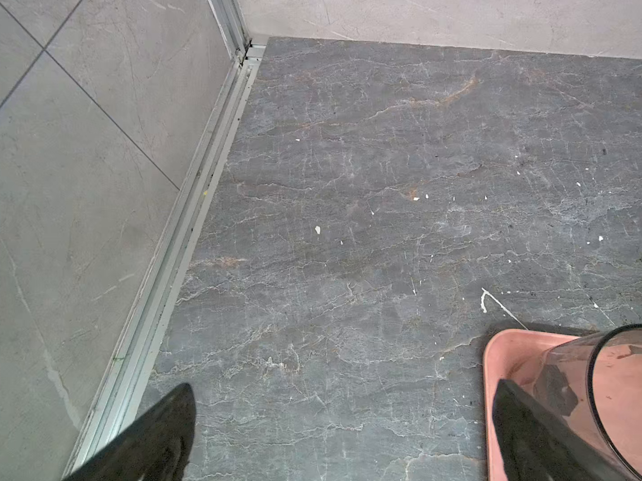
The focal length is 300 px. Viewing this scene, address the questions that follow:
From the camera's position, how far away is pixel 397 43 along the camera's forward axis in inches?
18.83

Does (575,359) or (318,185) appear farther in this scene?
(318,185)

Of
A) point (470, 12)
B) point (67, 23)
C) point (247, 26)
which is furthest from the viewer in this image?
point (247, 26)

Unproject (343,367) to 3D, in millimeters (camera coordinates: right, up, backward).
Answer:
(25, -123, -316)

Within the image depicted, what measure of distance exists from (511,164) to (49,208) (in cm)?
51.3

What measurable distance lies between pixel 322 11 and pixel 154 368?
1.748ft

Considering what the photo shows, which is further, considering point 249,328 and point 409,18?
point 409,18

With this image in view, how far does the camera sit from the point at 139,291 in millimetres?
428

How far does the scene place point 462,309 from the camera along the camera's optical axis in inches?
12.58

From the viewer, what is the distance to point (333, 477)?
0.28 metres

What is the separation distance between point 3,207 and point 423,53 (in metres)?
0.53

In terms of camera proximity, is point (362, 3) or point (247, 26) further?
point (247, 26)

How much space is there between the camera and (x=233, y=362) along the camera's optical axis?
334 millimetres

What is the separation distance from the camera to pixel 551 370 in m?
0.21

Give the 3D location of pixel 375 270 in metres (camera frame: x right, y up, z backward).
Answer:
(0.065, -0.032, -0.348)

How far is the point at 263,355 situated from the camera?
33.2 cm

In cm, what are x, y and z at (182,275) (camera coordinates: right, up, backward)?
(-16.4, -3.8, -37.9)

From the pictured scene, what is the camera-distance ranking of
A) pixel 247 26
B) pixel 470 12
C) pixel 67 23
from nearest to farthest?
pixel 67 23
pixel 470 12
pixel 247 26

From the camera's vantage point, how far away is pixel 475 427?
28.1cm

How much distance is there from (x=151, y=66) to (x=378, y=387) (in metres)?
0.45

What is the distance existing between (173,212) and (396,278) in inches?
13.35

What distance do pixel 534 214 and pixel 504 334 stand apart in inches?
5.90

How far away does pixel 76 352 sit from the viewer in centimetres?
35.7
